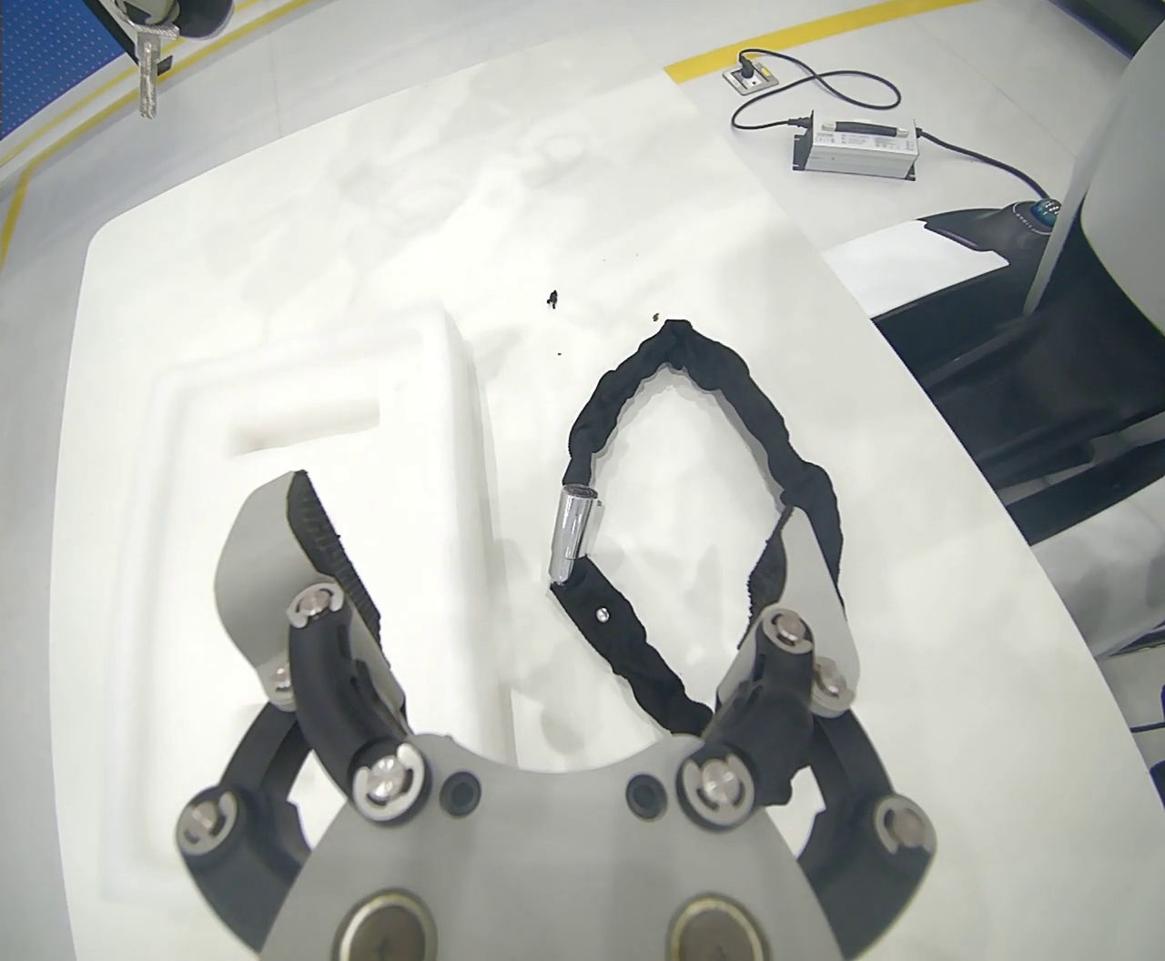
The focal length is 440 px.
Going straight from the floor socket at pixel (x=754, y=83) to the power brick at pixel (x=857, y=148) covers 41 cm.
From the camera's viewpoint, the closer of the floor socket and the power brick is the power brick.
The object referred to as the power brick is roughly 27 cm long.
